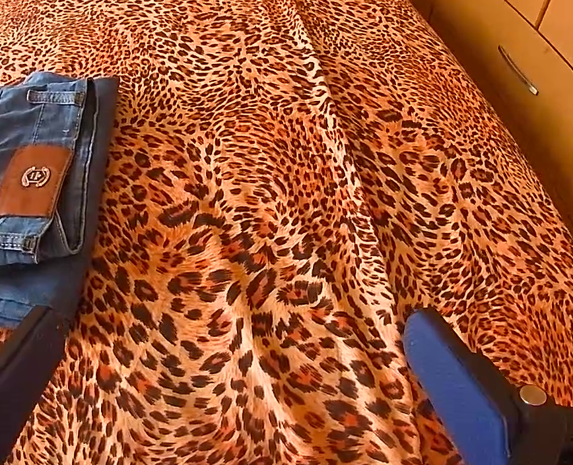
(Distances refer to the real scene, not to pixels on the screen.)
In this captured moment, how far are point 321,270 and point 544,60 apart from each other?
0.635 m

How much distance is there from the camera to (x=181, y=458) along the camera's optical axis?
0.216m

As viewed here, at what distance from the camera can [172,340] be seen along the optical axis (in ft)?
0.849

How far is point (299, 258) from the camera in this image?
0.302 metres

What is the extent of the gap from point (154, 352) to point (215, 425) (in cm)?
6.3

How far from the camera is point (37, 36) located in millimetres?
444

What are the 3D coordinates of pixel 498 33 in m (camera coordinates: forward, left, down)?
(0.705, -0.467, -0.401)

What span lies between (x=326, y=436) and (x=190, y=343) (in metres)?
0.109

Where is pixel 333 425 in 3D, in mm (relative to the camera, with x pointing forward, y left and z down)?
(241, -33, 125)

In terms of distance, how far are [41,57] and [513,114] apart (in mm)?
826

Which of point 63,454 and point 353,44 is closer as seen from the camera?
point 63,454

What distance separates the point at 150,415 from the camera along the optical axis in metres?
0.227

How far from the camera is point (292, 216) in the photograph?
32.0cm

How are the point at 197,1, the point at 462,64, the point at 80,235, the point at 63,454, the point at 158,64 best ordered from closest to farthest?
1. the point at 63,454
2. the point at 80,235
3. the point at 158,64
4. the point at 197,1
5. the point at 462,64

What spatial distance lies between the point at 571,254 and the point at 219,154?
1.214 ft

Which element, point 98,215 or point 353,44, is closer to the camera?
point 98,215

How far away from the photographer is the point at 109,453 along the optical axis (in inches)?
8.24

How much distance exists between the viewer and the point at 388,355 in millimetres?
265

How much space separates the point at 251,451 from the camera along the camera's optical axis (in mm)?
226

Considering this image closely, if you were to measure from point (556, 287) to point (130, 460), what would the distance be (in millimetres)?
373

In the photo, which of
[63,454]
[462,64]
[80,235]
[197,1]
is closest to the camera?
[63,454]

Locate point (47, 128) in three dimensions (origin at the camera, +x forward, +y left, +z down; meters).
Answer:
(0.298, 0.204, -0.086)
